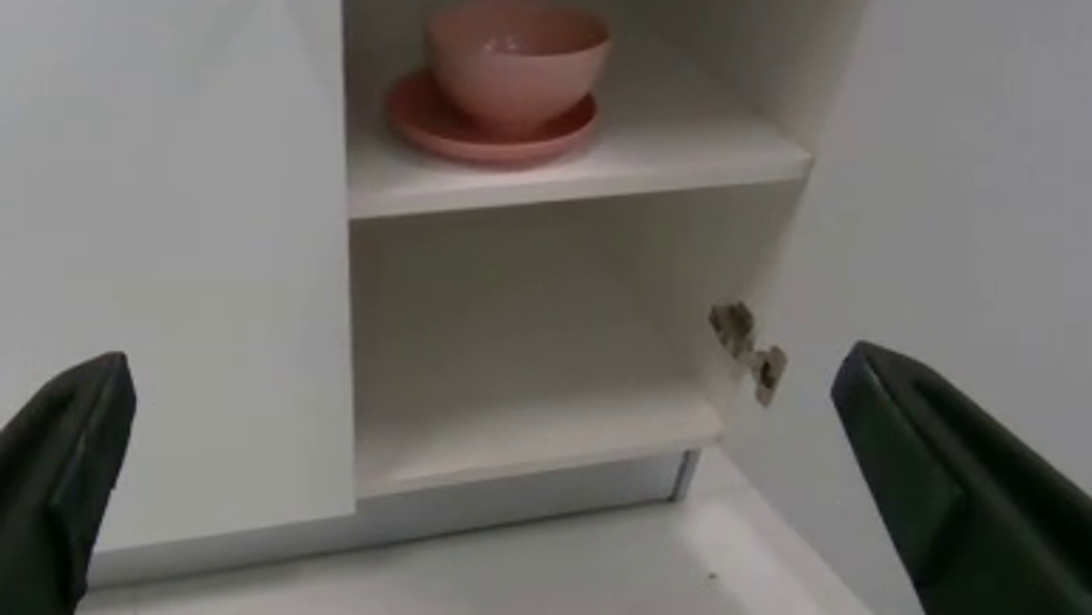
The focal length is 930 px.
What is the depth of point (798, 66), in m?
0.71
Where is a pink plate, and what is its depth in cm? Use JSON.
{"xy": [438, 128], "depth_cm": 69.4}
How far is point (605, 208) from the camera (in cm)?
103.4
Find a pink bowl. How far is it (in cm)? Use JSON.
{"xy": [489, 72], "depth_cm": 66.5}
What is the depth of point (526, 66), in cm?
65.8
